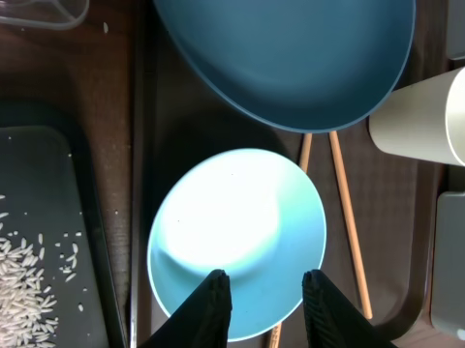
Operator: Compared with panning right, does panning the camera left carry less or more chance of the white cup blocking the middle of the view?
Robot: Less.
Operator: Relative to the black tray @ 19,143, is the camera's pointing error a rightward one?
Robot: Yes.
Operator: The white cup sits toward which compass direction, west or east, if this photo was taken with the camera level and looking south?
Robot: West.
